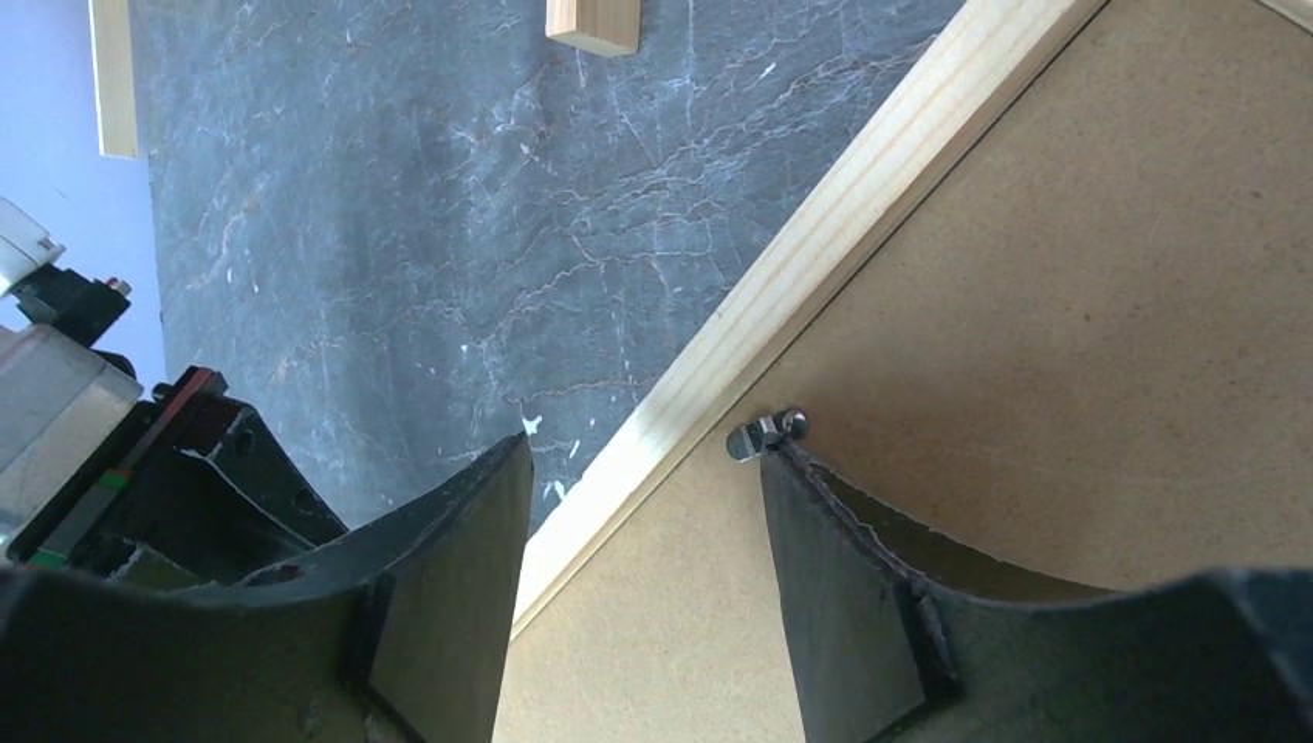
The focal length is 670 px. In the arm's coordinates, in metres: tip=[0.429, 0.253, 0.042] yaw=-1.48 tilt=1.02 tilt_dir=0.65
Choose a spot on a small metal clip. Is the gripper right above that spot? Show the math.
Small metal clip: at (781, 426)
Spot straight below the gripper: (704, 436)
Error right in the picture: about 0.022 m
Error up in the picture: about 0.005 m
Picture right, in the arm's axes = (cos(yaw), sin(yaw)) = (cos(-1.48), sin(-1.48)) = (0.091, -0.996)
Picture up, in the arm's axes = (-sin(yaw), cos(yaw)) = (0.996, 0.091)
Move = error right * picture right + error up * picture up = 0.022 * (0.091, -0.996) + 0.005 * (0.996, 0.091) = (0.007, -0.021) m
Target = tip + move = (0.429, 0.253) + (0.007, -0.021) = (0.436, 0.232) m
Length of the move = sqrt(0.007^2 + (-0.021)^2) = 0.022 m
Lined up (within 0.02 m)? 0.022 >= 0.02, so no
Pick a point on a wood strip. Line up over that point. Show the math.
Wood strip: at (1005, 37)
Spot straight below the gripper: (704, 436)
Error right in the picture: about 0.066 m
Error up in the picture: about 0.076 m
Picture right, in the arm's axes = (cos(yaw), sin(yaw)) = (cos(-1.48), sin(-1.48)) = (0.091, -0.996)
Picture up, in the arm's axes = (-sin(yaw), cos(yaw)) = (0.996, 0.091)
Move = error right * picture right + error up * picture up = 0.066 * (0.091, -0.996) + 0.076 * (0.996, 0.091) = (0.082, -0.059) m
Target = tip + move = (0.429, 0.253) + (0.082, -0.059) = (0.511, 0.194) m
Length of the move = sqrt(0.082^2 + (-0.059)^2) = 0.101 m
Lined up before the move (within 0.02 m)? 0.101 >= 0.02, so no
